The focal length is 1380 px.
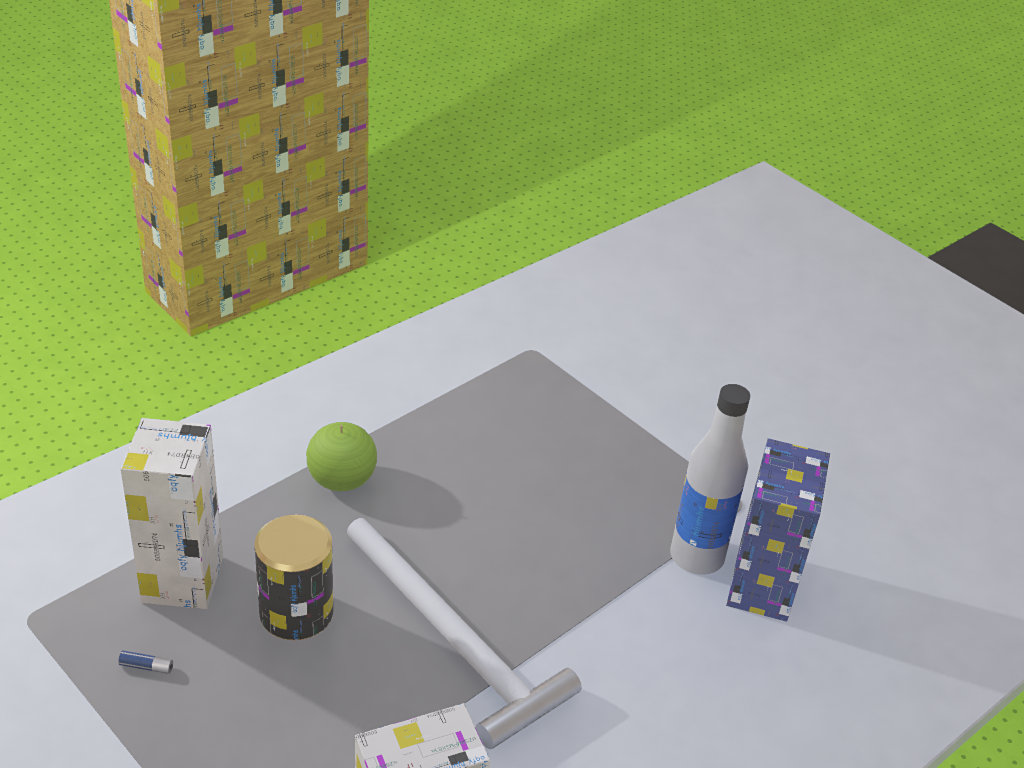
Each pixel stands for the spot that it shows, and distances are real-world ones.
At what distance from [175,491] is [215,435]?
1.012ft

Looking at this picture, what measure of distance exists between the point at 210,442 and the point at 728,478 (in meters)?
0.514

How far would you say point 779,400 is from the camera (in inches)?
67.47

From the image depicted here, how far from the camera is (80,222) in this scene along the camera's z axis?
10.600 ft

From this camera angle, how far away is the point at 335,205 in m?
3.011

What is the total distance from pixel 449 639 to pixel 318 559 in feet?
0.526

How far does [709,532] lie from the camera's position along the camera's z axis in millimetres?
1439

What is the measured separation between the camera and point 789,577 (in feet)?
4.595

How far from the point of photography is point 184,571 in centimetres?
136.1

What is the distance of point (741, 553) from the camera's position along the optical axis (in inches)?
55.06

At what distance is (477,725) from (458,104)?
2716mm

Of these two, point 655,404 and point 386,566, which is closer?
point 386,566

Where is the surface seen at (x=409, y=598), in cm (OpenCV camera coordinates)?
(-10.5, 21.9, 141.0)

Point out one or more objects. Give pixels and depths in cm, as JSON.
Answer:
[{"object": "box", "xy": [778, 529], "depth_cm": 136.4}, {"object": "bottle", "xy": [713, 488], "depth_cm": 139.8}]

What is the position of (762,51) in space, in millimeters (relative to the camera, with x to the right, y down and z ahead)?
(753, -1000, 4156)

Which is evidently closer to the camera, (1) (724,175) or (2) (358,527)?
(2) (358,527)

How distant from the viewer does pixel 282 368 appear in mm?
2885

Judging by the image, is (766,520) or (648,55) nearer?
(766,520)
